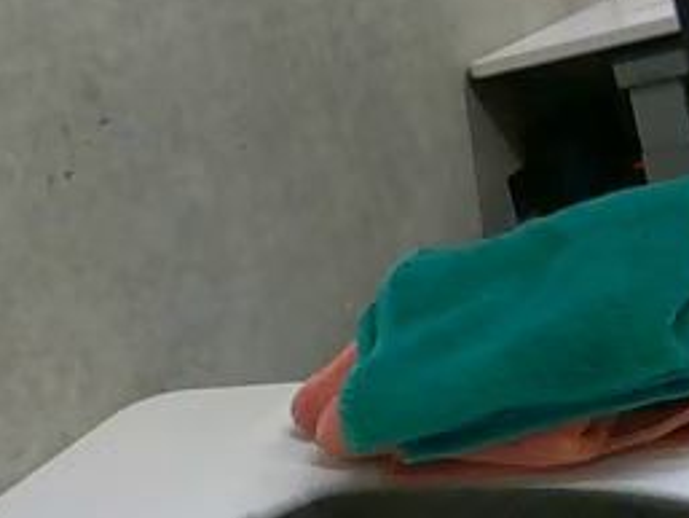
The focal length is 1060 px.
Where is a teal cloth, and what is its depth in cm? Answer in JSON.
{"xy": [564, 318], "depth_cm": 53.2}
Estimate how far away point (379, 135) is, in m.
1.43
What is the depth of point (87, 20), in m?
0.97
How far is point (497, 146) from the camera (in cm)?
181.1
